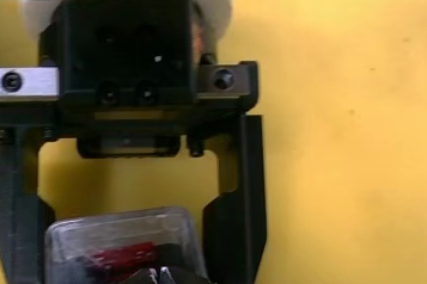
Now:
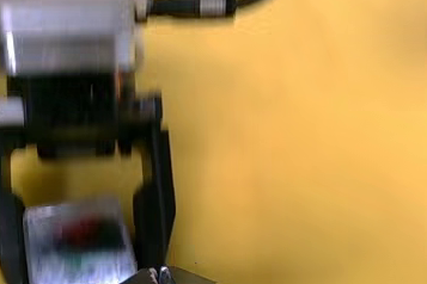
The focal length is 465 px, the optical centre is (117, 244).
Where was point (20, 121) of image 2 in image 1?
[53, 95]
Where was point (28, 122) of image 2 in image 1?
[62, 95]
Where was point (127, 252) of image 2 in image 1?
out of view
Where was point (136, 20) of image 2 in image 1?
out of view
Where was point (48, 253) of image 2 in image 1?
out of view
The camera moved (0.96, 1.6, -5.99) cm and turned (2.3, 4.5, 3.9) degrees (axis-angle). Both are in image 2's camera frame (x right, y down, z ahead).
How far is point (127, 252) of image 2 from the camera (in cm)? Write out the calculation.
In image 1: out of view, so can't triangulate
Depth by eye ~ 17.0 cm
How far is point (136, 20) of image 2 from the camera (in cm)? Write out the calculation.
In image 1: out of view, so can't triangulate
Depth by eye ~ 14.8 cm
